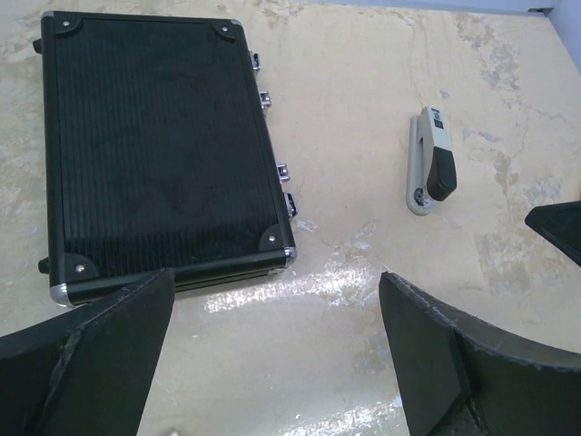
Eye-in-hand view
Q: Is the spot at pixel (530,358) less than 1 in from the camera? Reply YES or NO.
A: NO
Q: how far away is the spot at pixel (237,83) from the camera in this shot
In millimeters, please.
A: 379
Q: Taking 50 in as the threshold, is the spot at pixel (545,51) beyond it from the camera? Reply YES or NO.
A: NO
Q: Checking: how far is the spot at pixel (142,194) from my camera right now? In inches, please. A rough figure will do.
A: 12
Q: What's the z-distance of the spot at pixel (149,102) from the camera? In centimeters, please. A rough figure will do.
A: 34
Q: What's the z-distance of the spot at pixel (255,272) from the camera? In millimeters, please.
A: 325
